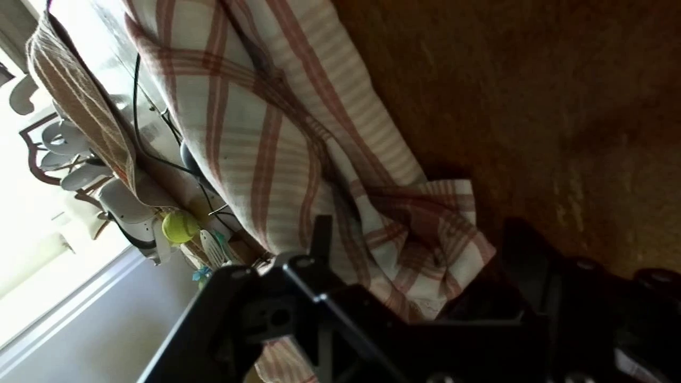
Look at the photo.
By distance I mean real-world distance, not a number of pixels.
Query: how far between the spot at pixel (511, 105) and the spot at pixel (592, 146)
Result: Approx. 0.033 m
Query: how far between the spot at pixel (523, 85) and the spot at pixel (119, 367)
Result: Approx. 2.336 m
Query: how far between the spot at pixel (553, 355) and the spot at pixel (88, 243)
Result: Approx. 5.695 m
